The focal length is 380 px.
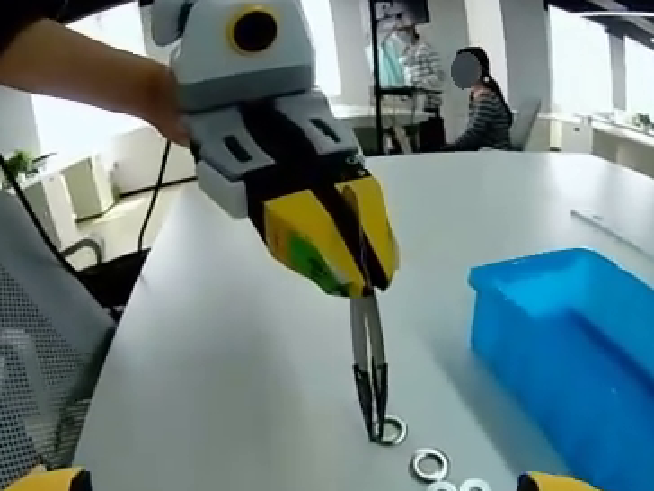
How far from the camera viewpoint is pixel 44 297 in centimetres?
23.5

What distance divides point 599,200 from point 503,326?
52.2cm

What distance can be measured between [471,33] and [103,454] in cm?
500.1

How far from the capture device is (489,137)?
2.01 metres

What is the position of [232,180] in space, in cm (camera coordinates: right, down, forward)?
(-4.0, -2.8, 15.7)

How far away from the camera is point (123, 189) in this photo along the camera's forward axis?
4170 millimetres

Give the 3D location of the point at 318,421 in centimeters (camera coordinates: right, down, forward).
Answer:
(-0.4, 9.2, 18.4)

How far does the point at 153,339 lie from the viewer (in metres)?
0.27

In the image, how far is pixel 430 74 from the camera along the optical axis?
228.8 cm

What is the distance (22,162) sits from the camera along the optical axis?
2.68 m

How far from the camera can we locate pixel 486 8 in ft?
11.42

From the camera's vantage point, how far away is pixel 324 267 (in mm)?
135

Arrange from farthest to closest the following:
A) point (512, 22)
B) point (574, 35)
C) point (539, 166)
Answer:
point (574, 35) → point (512, 22) → point (539, 166)

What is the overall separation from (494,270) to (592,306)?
0.10 meters

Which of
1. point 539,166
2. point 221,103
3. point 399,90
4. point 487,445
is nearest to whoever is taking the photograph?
point 487,445

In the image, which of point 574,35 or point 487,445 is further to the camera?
point 574,35

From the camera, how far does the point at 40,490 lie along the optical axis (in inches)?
2.66

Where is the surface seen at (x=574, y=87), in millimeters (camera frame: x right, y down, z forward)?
(3371, -2325, 4110)

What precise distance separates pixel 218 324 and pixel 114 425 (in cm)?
11.4

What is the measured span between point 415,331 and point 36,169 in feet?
14.06

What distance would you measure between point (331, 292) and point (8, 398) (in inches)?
8.57

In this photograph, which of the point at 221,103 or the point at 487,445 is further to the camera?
the point at 221,103
